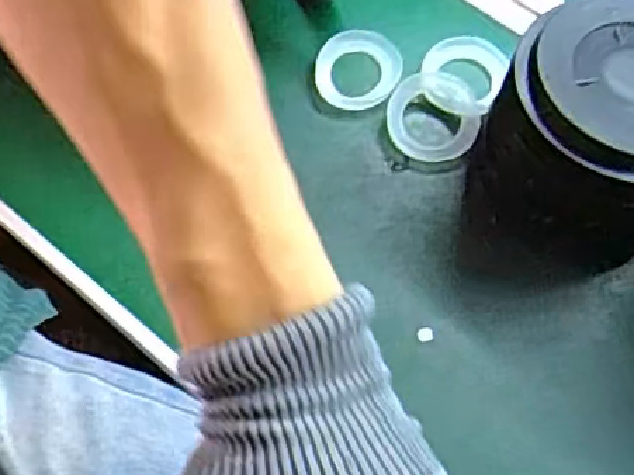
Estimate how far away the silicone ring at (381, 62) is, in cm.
53.6
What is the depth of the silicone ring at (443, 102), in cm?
51.4
